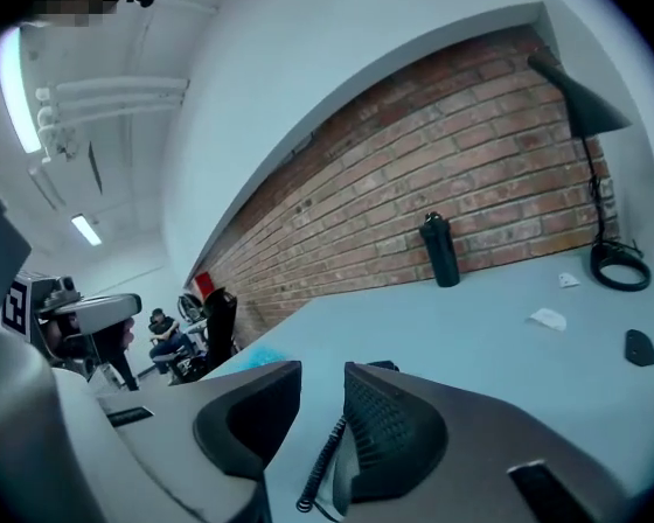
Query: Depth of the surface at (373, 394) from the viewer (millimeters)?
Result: 71 millimeters
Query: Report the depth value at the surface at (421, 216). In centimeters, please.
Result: 52.4 centimeters
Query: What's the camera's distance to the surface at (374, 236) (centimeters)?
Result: 64.1 centimeters
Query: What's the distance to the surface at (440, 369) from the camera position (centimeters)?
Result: 22.4 centimeters
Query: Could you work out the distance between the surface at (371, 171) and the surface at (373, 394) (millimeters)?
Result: 640 millimeters
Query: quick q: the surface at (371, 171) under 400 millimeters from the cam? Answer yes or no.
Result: no
